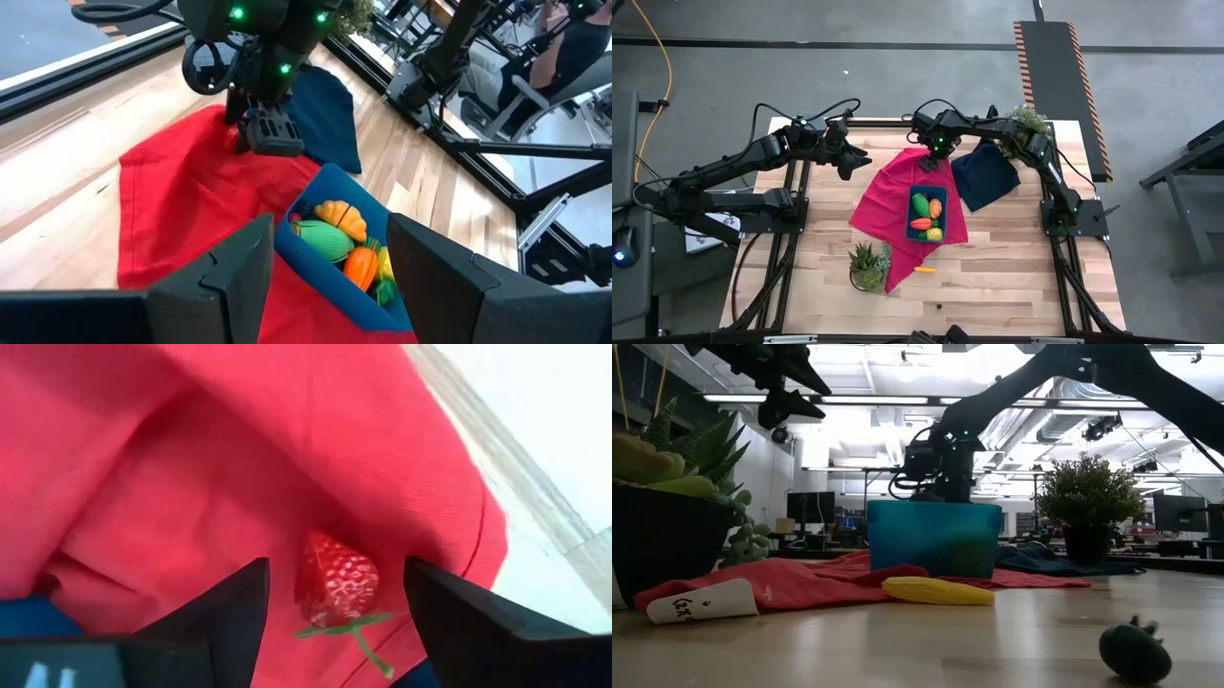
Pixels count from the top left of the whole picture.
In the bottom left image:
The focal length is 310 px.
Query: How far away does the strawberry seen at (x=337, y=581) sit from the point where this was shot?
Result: 0.099 m
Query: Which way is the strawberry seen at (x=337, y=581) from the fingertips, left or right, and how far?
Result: 0.003 m left
